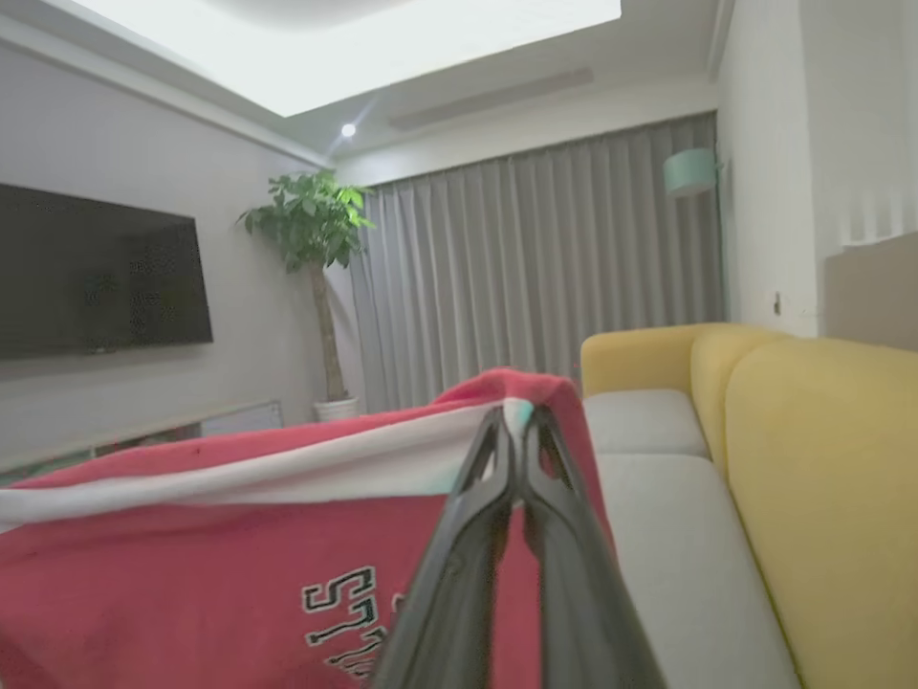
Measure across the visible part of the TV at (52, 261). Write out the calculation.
True span: about 70.1 cm
Edge pixels: (47, 192), (61, 354)
Span in the image = sqrt((61 - 47)^2 + (354 - 192)^2) = 163 px
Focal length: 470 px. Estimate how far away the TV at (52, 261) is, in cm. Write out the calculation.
Distance from the camera = focal length * true span / span in the image = 470 * 70.1 / 163 = 202.1 cm
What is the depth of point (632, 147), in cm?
341.7
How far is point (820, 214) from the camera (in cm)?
141.6
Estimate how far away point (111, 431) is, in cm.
219.8
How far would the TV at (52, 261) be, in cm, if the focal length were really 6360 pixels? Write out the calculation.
Distance from the camera = focal length * true span / span in the image = 6360 * 70.1 / 163 = 2735.2 cm
